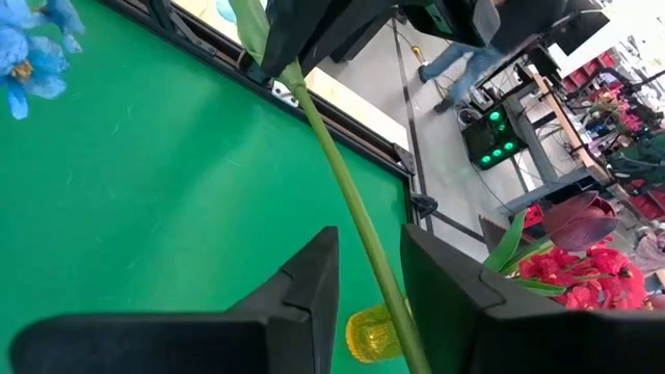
how far apart the spot at <661, 96> and the rosebud at <582, 220>
Give it in m.
4.06 meters
What's the z-distance of the rosebud at <582, 220> from the camera, in m?
0.22 meters
I need to know which is nearer the camera, the spot at <609, 141> or the spot at <380, 317>.
the spot at <380, 317>
